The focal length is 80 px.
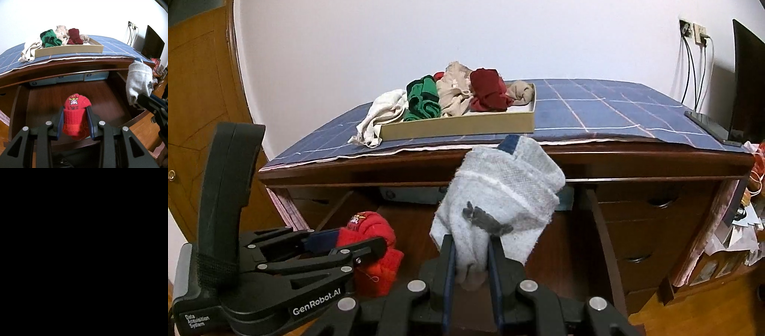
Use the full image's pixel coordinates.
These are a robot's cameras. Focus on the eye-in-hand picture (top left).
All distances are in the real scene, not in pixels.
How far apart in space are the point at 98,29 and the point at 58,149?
3.131 feet

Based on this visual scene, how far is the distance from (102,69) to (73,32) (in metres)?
0.220

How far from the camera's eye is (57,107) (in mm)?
277

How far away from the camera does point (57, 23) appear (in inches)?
21.41

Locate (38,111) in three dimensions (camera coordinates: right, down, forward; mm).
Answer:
(-168, 102, 251)

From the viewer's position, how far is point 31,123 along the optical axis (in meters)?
0.209

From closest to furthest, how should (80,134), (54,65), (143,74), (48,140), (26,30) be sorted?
1. (48,140)
2. (80,134)
3. (143,74)
4. (54,65)
5. (26,30)

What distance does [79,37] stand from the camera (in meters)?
0.332

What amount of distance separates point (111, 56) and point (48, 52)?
22.6 cm

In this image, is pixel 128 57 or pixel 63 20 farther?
pixel 63 20

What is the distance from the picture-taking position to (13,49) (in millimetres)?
404

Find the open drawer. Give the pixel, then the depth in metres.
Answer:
(103, 95), 0.347 metres

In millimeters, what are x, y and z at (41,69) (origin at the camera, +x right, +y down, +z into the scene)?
(-122, -43, 207)

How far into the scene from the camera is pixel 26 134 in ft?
0.151

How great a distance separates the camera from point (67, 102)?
0.361ft

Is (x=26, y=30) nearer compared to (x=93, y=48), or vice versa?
(x=93, y=48)

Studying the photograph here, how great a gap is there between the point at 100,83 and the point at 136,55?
0.292 metres

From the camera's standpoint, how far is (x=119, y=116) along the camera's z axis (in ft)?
0.899
